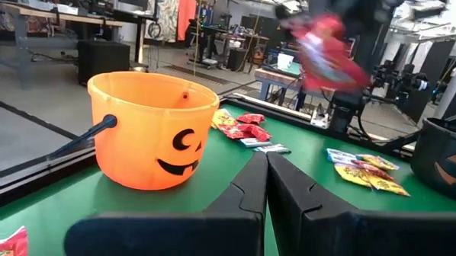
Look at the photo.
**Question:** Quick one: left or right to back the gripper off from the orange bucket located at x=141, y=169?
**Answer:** right

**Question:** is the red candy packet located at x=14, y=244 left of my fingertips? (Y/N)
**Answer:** Y

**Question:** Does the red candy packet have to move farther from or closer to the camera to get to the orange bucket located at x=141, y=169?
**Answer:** farther

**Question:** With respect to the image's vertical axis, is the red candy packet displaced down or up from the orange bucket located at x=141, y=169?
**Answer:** down

